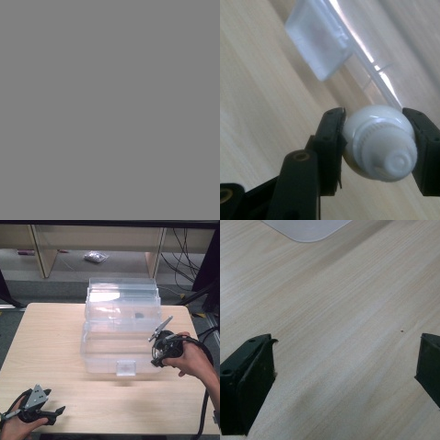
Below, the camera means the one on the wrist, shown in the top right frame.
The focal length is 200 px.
Question: Please compute the straight-line distance between the ribbed cap at pixel (379,137) and point (316,16). Measure in millimetres. Digits only.
Answer: 134

Question: Please compute the straight-line distance between point (369,19) and point (347,15). Measure in millimetres. Digits only.
Answer: 31

Question: Please compute the straight-line distance between point (379,112) and point (344,169). Measure in millimetres. Digits only.
Answer: 181

Question: Please compute the straight-line distance between point (358,196) and point (245,121). Measure in millimetres. Digits only.
Answer: 168

Question: Check: point (344,169) nearer than 460 millimetres to camera? Yes or no?
Answer: yes

Question: How much depth separates point (379,112) from point (347,15), in millimetres? Digits only.
Answer: 174

Question: Looking at this photo, would you say the ribbed cap at pixel (379,137) is nearer to the camera than point (358,196)? Yes or no?
Answer: yes

